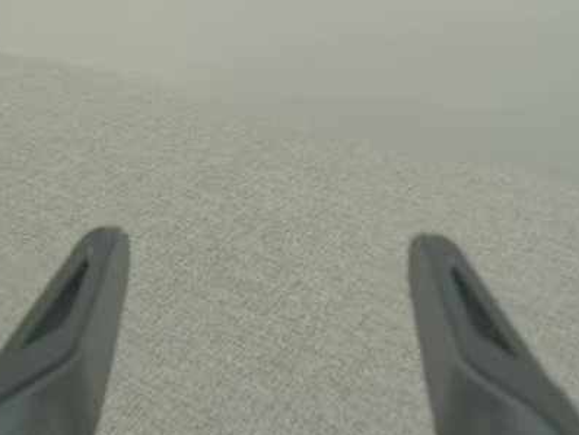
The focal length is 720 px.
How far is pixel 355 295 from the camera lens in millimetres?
273

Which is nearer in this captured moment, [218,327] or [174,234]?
[218,327]

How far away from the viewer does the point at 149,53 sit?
88.6 cm

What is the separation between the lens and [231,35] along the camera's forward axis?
31.37 inches

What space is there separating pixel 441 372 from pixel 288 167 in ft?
0.951

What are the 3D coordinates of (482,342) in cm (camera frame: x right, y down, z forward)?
(2.3, 1.5, 8.5)

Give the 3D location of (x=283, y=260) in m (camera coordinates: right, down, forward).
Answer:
(-0.003, 0.018, 0.295)

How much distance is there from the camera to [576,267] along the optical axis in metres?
0.287

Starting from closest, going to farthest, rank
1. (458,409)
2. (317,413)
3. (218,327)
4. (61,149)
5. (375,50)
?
(458,409) → (317,413) → (218,327) → (61,149) → (375,50)

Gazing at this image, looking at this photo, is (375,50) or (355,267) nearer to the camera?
(355,267)

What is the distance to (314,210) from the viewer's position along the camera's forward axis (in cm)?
32.9

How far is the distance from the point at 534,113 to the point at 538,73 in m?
0.037

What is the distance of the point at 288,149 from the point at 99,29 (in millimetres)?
618

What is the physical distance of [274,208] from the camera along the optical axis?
331mm

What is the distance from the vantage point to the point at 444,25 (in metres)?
0.643

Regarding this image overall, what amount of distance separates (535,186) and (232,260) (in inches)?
6.23

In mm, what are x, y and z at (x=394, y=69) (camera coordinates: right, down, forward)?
(102, -144, 696)

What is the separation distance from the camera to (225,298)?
0.274 metres

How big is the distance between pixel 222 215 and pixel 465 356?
9.84 inches

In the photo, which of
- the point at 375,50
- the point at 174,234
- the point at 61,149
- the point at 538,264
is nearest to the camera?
the point at 538,264

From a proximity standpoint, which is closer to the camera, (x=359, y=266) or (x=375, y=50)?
(x=359, y=266)

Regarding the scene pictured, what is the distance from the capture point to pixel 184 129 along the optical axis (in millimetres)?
419

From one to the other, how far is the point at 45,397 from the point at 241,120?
365 mm
